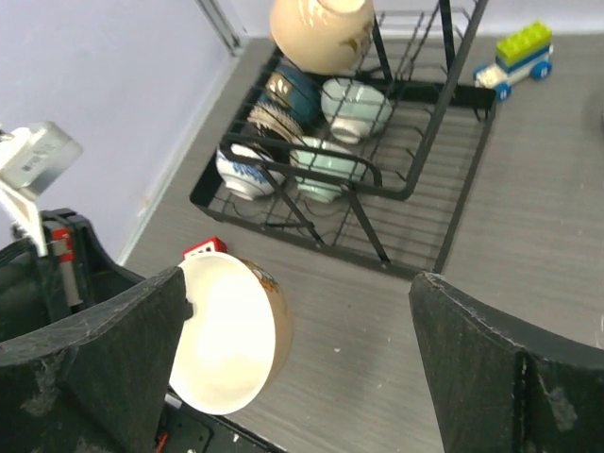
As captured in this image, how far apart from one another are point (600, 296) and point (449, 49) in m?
0.34

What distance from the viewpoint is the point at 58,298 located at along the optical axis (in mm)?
241

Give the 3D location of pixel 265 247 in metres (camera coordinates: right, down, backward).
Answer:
(-0.057, 0.034, -0.651)

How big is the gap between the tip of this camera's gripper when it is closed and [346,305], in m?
0.42

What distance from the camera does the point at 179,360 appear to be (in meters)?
0.32

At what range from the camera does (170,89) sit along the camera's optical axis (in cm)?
86.3

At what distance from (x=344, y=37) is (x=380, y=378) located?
39.3 cm

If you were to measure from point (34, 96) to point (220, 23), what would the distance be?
1.446ft

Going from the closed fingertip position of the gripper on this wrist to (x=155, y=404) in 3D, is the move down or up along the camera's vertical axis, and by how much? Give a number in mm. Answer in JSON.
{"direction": "down", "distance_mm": 32}

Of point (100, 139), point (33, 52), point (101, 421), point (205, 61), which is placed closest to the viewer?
point (101, 421)

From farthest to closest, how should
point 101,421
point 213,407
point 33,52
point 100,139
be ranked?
point 100,139, point 33,52, point 213,407, point 101,421

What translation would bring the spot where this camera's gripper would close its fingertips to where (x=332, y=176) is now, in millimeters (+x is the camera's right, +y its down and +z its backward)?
(29, -64, -212)

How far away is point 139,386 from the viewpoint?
10.7 cm

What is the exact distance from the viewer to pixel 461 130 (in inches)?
23.86

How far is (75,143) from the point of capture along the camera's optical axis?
24.3 cm

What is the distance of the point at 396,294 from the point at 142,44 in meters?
0.67

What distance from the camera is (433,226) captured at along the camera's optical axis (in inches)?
21.96

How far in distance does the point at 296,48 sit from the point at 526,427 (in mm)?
424

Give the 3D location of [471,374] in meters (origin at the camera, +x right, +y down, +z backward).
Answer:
(0.040, 0.035, -0.096)

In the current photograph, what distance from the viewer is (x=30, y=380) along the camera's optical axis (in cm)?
6.5

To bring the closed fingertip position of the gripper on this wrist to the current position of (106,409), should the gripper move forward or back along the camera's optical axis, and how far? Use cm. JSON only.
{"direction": "back", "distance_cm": 5.9}

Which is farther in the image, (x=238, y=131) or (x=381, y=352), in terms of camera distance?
(x=238, y=131)

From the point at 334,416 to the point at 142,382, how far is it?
442mm

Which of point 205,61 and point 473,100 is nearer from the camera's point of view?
point 473,100

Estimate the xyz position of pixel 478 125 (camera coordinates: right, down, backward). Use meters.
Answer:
(0.261, -0.148, -0.598)

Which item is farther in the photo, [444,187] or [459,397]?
[444,187]

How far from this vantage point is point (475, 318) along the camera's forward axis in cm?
9.7
